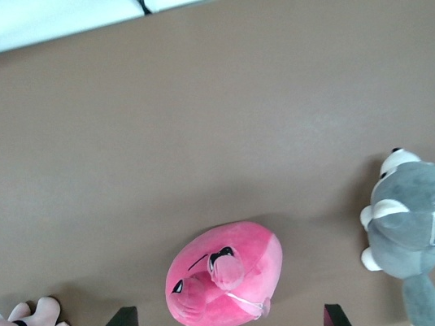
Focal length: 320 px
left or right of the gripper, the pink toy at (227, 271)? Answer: Pretty sure it's left.
